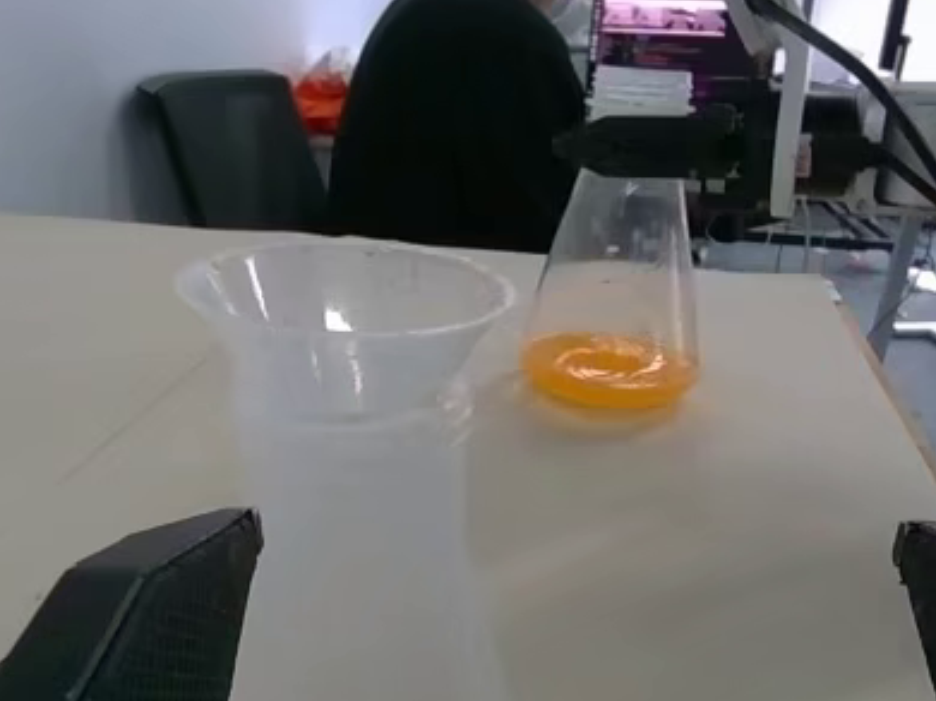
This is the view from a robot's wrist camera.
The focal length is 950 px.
The width across the orange liquid at (601, 370) works out to four centimetres.
The camera sees the orange liquid at (601, 370) at a depth of forty-six centimetres.
The actual length of the orange liquid at (601, 370) is close to eight centimetres.
